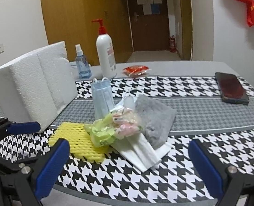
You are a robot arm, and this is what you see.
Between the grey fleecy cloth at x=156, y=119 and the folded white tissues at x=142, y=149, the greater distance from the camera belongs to the grey fleecy cloth.
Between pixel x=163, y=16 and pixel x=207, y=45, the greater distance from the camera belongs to pixel x=163, y=16.
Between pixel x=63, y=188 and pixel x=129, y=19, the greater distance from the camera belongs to pixel x=129, y=19.
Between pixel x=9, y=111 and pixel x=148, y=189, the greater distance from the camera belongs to pixel x=9, y=111.
